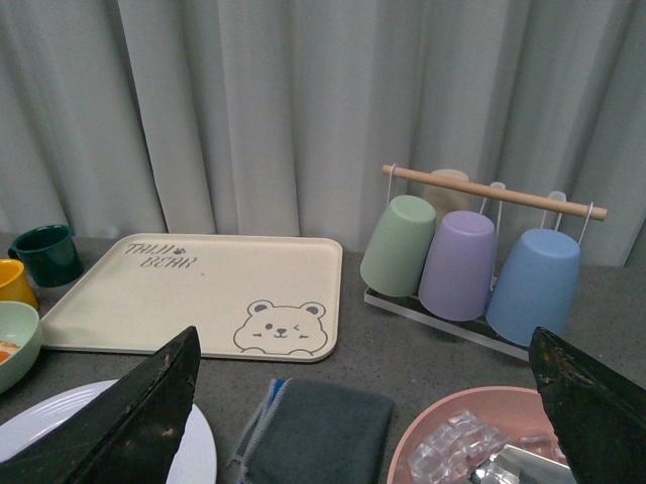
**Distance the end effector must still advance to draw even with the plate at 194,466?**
5.0 in

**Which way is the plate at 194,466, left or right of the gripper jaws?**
Left

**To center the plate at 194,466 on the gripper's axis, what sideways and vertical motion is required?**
Left 4.7 in, down 10.6 in

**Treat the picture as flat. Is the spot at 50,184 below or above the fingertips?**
Above

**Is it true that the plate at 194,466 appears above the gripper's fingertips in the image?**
No

